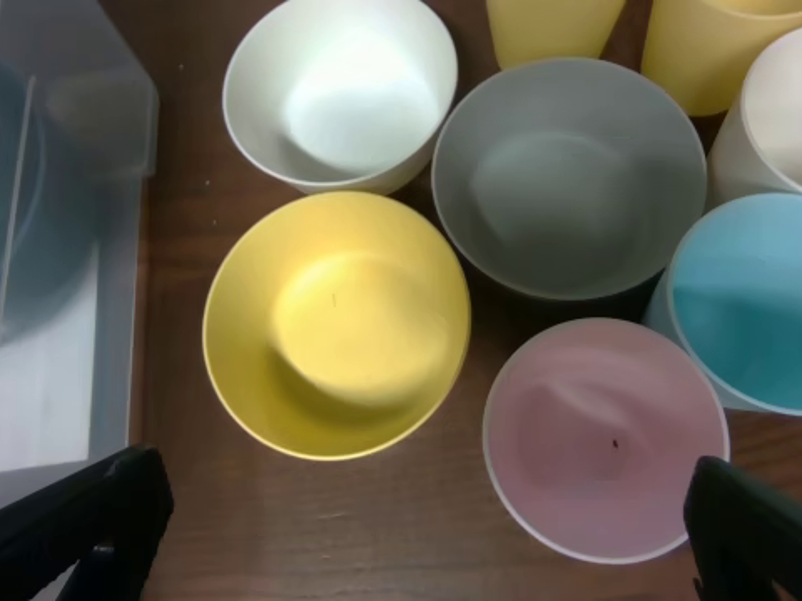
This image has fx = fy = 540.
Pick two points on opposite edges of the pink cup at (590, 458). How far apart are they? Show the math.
True span ≈ 7.6 cm
Edge pixels: (546, 543), (656, 333)
Span in pixels = √((656 - 546)² + (543 - 333)²) = 237 px
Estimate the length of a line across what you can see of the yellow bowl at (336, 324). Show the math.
True span ≈ 11.7 cm
Edge pixels: (239, 423), (433, 229)
Span in pixels = √((433 - 239)² + (423 - 229)²) = 274 px
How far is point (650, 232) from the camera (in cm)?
26.1
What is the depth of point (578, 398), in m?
0.252
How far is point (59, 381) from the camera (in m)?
0.287
